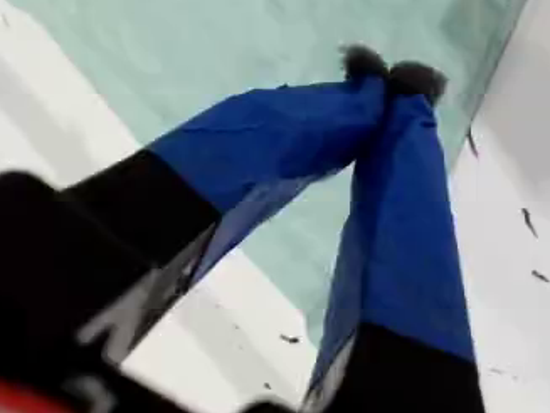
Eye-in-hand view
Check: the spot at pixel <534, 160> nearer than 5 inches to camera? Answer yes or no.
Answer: no
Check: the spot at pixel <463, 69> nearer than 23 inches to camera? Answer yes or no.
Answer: yes
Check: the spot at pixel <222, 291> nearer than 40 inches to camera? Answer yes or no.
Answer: yes
